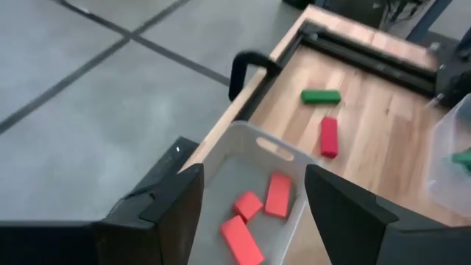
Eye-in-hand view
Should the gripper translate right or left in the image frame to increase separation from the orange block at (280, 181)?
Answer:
Left
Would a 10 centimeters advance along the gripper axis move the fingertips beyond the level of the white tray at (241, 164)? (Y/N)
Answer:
N
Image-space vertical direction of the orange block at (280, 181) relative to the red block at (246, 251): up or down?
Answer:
Up
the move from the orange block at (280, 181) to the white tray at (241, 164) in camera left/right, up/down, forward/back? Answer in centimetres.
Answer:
Left: 5.9 centimeters; up: 2.3 centimeters; forward: 2.0 centimeters
